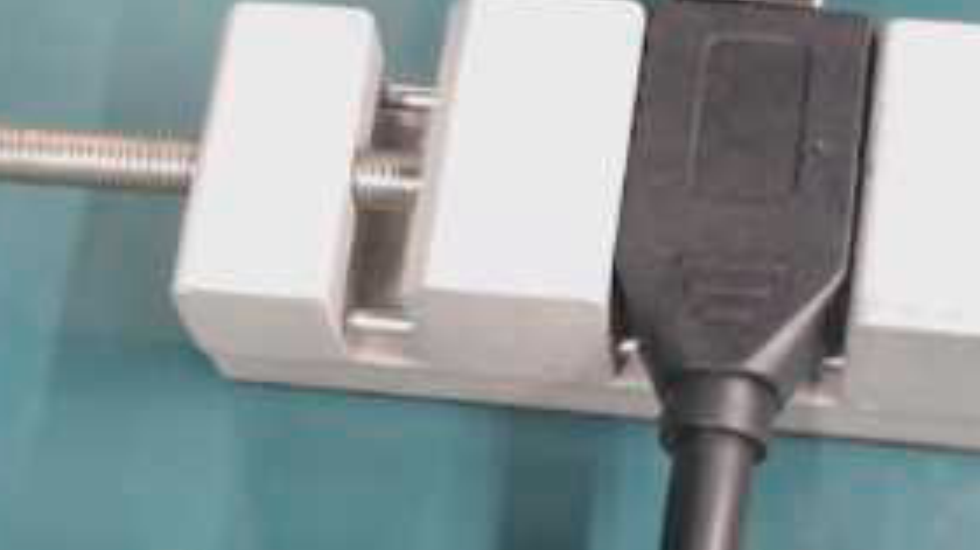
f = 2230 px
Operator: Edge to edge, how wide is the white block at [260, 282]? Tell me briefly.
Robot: To fit around the white block at [260, 282], the fingers should spread 0.4 inches.
